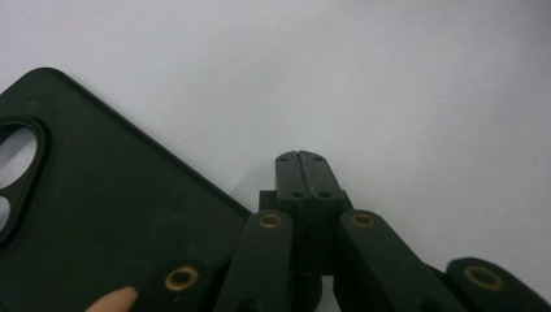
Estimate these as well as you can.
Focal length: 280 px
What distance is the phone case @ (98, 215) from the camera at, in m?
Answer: Somewhere near 0.114 m.
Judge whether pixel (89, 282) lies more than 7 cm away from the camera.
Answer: yep
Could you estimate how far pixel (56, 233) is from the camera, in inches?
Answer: I'd say 4.4 in.
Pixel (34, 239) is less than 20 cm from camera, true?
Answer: yep
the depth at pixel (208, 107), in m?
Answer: Somewhere near 0.136 m.
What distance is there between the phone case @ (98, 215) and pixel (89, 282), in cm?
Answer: Straight line: 2.5 cm.
